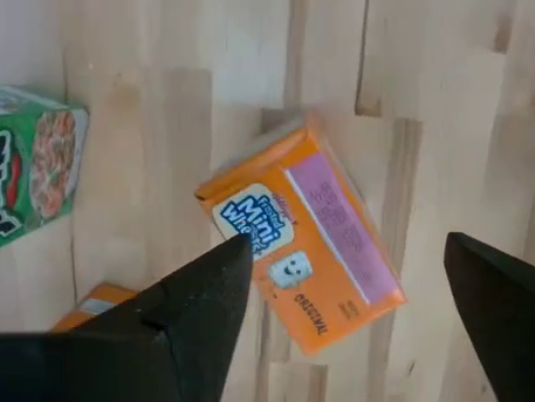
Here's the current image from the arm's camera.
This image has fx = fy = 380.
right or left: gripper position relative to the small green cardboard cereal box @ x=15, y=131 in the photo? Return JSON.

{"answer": "right"}

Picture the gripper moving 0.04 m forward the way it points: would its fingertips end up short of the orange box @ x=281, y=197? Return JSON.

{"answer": false}

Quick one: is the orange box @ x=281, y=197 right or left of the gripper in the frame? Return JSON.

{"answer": "left"}

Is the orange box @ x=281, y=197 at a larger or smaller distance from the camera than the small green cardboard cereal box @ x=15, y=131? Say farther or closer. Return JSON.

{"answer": "closer"}

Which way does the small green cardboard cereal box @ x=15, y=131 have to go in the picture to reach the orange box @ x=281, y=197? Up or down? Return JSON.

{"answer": "down"}

